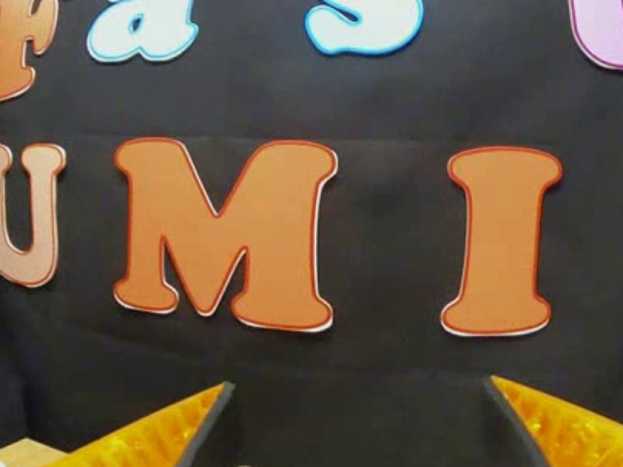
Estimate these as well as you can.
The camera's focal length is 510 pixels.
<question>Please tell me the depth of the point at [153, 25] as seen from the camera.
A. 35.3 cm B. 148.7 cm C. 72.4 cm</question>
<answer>C.</answer>
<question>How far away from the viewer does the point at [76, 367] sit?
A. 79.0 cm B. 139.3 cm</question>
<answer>A.</answer>
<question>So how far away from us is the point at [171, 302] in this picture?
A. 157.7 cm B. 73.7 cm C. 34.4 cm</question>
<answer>B.</answer>
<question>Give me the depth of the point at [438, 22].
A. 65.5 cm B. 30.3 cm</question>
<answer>A.</answer>
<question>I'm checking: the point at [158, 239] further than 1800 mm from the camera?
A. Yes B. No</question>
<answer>B.</answer>
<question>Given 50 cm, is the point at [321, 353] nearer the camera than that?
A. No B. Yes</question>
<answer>A.</answer>
